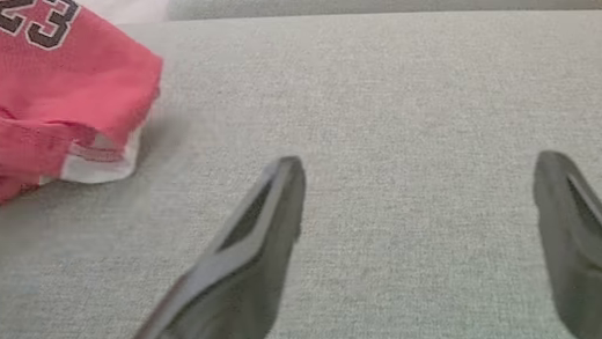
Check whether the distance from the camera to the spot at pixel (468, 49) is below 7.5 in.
no
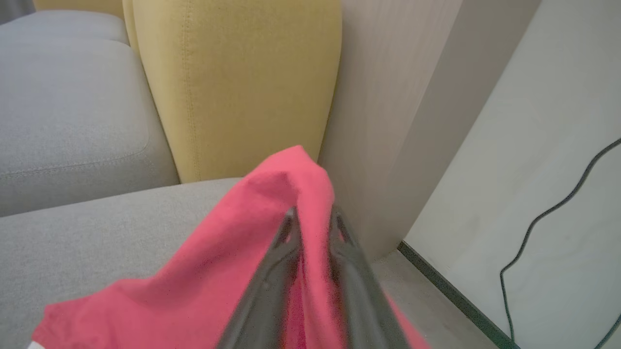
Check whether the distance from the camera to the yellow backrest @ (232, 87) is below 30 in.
yes
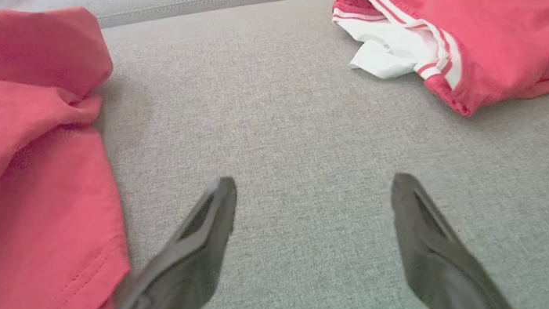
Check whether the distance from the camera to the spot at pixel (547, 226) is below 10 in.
yes
